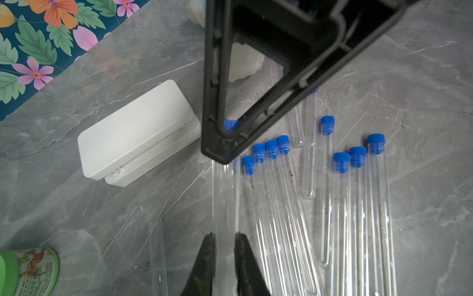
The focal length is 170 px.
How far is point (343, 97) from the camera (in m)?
0.230
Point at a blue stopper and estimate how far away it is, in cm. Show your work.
Position in the image: (342, 156)
Endpoints: (341, 152), (341, 173)
Apparent size = 173 - 152 = 21 px
Physical size ≈ 2.3 cm
Distance from the camera = focal length * physical size / apparent size = 170 * 2.3 / 21 = 18.6 cm
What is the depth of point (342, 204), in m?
0.184
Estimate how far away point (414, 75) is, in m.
0.225
